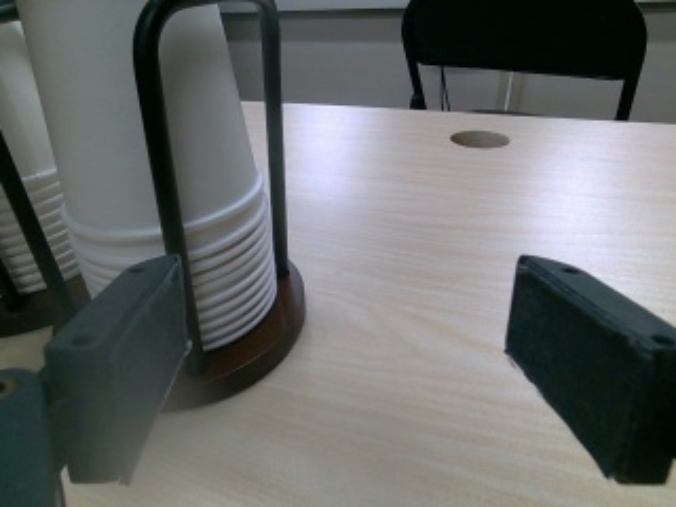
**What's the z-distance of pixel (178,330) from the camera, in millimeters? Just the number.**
93

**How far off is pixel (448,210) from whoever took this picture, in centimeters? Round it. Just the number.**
29

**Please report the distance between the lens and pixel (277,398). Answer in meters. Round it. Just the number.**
0.17

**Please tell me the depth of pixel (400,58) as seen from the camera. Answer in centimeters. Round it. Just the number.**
146

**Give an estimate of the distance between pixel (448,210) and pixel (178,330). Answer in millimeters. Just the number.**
229

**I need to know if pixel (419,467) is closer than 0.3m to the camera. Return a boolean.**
True

